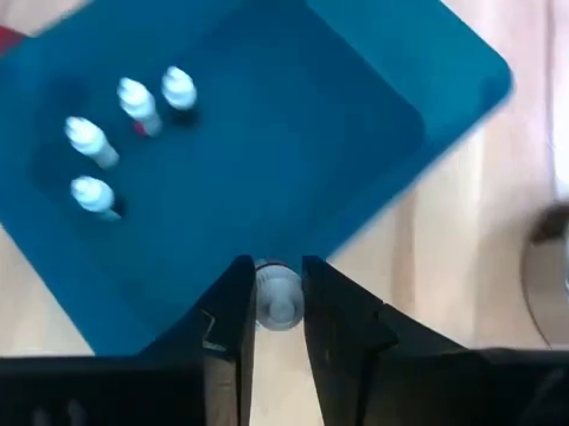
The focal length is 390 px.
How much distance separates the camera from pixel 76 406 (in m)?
0.033

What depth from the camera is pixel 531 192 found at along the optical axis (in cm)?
27.9

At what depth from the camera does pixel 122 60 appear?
24.2 cm

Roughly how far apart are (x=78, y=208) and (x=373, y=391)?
22.4 centimetres

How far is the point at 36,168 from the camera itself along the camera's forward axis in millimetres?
233

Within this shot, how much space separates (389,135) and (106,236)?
199mm

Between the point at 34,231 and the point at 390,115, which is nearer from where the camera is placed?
the point at 34,231

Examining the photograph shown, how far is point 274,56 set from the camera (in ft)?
0.900

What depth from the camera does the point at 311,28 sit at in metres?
0.283

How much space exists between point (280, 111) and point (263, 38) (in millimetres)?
58

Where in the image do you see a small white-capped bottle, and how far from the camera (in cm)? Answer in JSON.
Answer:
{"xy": [277, 294], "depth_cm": 10.0}

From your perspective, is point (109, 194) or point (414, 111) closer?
point (109, 194)

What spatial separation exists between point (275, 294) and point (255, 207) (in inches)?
5.97

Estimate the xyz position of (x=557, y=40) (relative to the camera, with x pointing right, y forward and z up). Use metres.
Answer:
(0.207, 0.312, 0.131)

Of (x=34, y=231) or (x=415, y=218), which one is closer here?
(x=34, y=231)

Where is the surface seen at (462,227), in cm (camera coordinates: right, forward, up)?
(11.7, 26.6, -1.0)

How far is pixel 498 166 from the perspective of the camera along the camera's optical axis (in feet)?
0.919

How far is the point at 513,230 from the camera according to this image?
27.1cm
